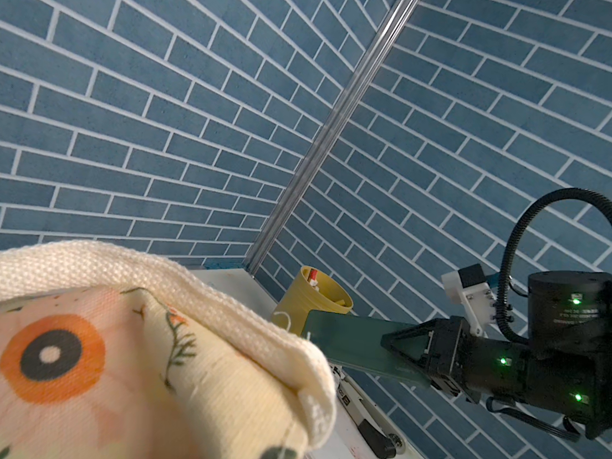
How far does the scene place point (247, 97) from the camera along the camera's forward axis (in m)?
0.679

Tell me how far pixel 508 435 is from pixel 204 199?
70.8 cm

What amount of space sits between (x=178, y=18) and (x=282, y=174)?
458 millimetres

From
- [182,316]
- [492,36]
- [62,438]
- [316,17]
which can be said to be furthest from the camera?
[492,36]

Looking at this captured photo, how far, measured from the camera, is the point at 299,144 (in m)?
0.893

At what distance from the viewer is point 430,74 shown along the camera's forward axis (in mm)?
855

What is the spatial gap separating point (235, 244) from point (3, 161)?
566 millimetres

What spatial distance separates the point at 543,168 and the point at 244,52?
557 millimetres

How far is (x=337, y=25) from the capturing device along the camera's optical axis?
76.0 cm

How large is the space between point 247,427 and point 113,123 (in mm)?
525

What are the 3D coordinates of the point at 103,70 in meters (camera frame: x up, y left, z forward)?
(0.193, 0.263, 0.450)

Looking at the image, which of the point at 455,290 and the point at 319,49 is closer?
the point at 455,290

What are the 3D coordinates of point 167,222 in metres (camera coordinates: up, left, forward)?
(0.013, 0.276, 0.698)

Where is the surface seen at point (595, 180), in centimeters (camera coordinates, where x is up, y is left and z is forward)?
(7.1, -46.1, 73.1)

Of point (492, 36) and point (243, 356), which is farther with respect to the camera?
point (492, 36)

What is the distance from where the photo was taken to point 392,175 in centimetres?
87.5

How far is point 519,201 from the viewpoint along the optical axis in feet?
2.534

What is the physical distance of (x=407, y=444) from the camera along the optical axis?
0.744m

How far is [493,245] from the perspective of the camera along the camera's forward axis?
30.94 inches

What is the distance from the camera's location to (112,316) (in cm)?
10.9

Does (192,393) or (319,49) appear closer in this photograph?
(192,393)

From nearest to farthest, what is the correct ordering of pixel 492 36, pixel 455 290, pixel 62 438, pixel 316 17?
pixel 62 438, pixel 455 290, pixel 316 17, pixel 492 36

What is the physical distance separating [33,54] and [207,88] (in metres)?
0.263
